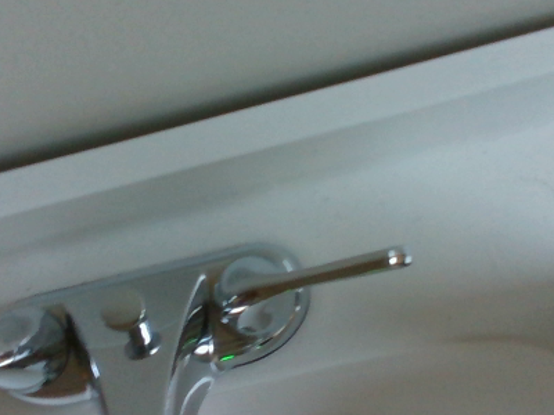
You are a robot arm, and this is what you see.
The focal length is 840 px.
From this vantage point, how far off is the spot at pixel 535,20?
0.391m
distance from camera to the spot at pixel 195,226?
0.402m
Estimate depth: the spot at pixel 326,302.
0.396m
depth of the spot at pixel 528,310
0.390m
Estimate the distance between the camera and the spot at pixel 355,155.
0.396m
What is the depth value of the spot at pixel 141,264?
0.398m
